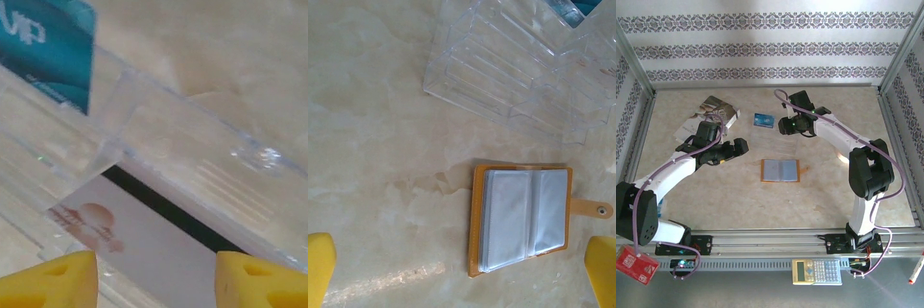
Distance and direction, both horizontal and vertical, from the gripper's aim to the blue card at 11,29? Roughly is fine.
54 millimetres to the left / 45 millimetres up
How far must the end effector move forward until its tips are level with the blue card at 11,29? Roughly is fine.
74 millimetres
